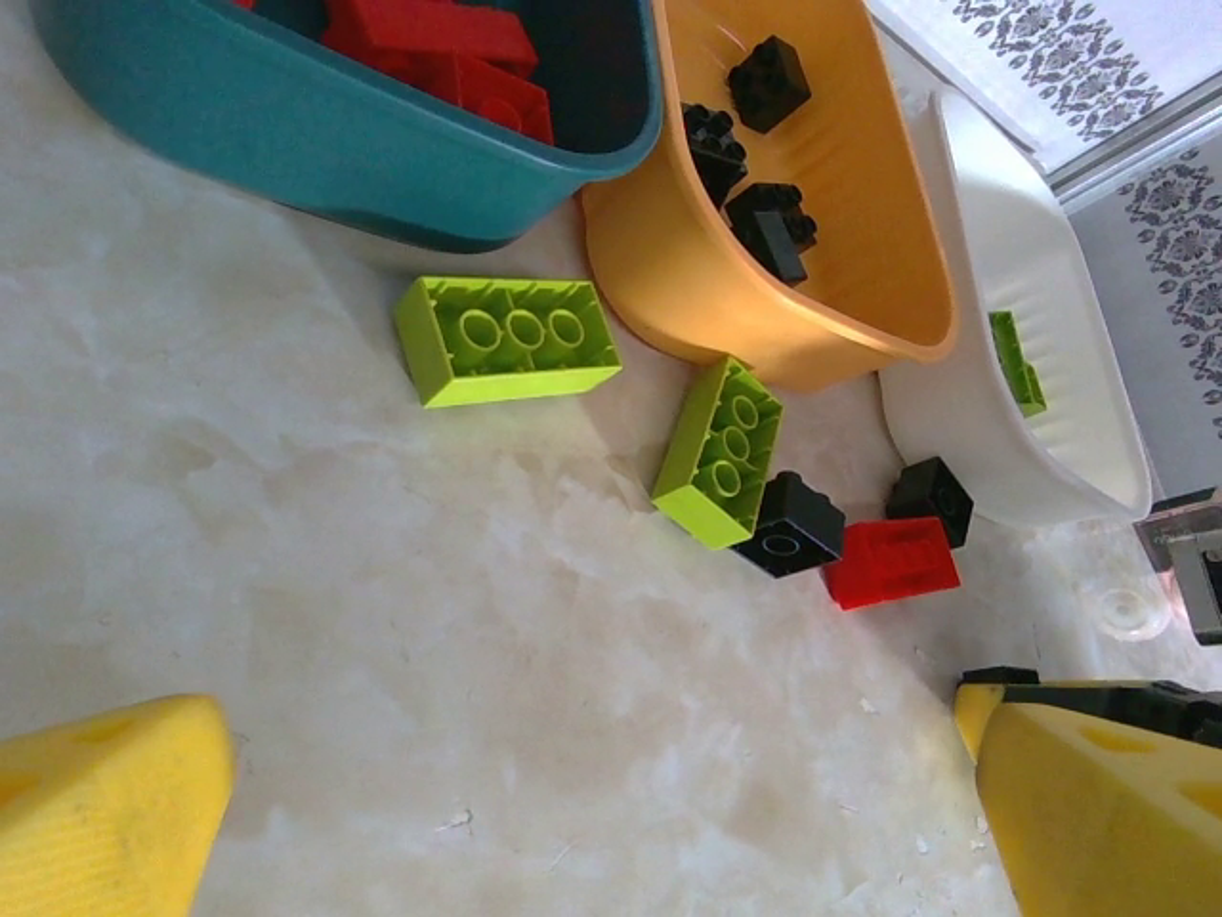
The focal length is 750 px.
Seen by the camera, which item is not farther left, the lime green lego at (482, 339) or the red lego at (898, 558)?

the red lego

Using only one horizontal arrow key, which one, right or left, walks a crosshair from the lime green lego at (482, 339) onto the red lego at (898, 558)?

right

Suppose the image is cut in two down the middle and only the left piece is saved. Is the white container at (999, 258) in the saved piece?

no

